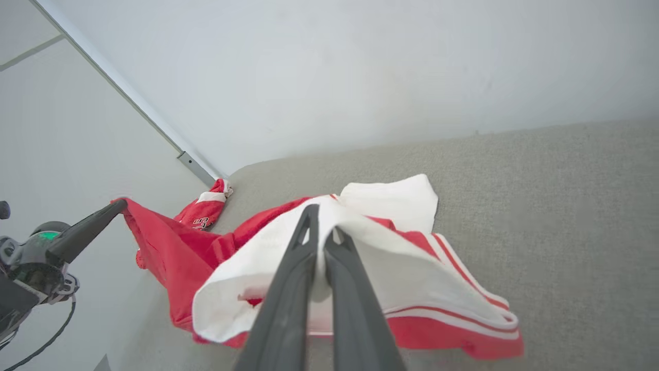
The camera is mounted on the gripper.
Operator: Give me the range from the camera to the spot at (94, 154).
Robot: 811 millimeters
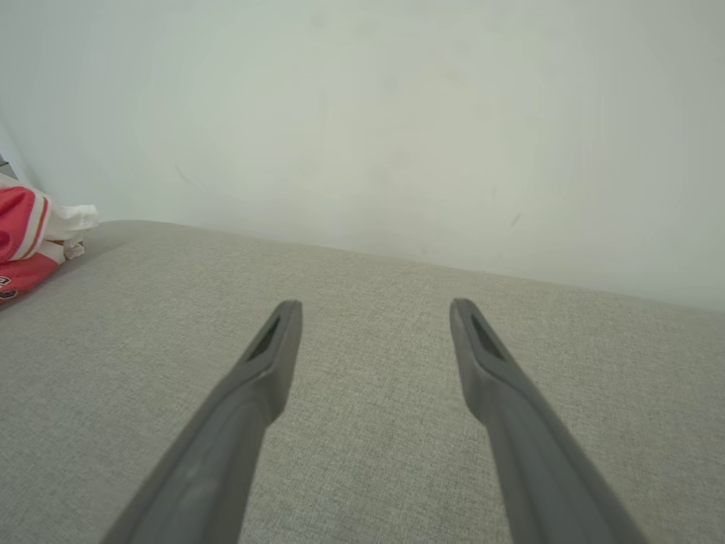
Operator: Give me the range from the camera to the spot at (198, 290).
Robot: 342 millimeters
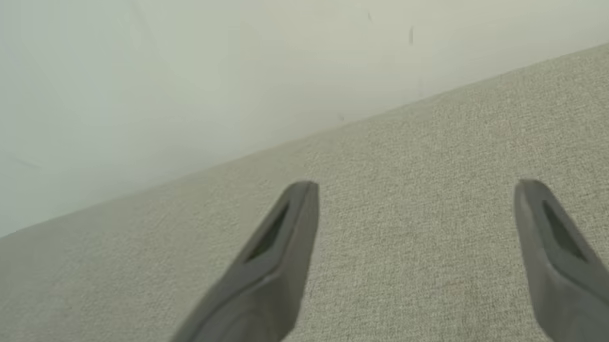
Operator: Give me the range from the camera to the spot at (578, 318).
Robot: 69 millimeters
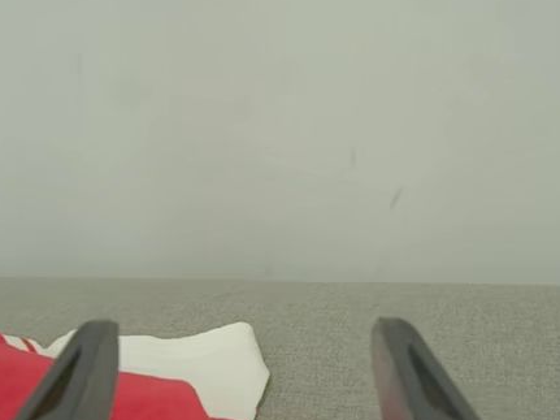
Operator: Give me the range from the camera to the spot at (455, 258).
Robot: 518 millimeters
